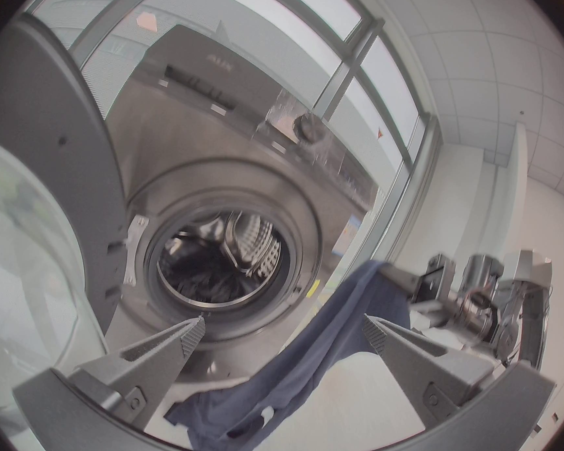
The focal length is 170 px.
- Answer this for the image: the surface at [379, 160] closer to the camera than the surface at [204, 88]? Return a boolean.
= false
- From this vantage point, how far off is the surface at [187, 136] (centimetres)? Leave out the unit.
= 20.8
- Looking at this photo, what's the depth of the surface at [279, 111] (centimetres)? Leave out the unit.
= 24.9
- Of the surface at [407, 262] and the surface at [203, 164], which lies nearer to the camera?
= surface at [203, 164]
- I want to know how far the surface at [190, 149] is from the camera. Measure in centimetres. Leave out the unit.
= 21.7
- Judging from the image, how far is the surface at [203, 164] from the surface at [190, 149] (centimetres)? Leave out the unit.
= 3.1
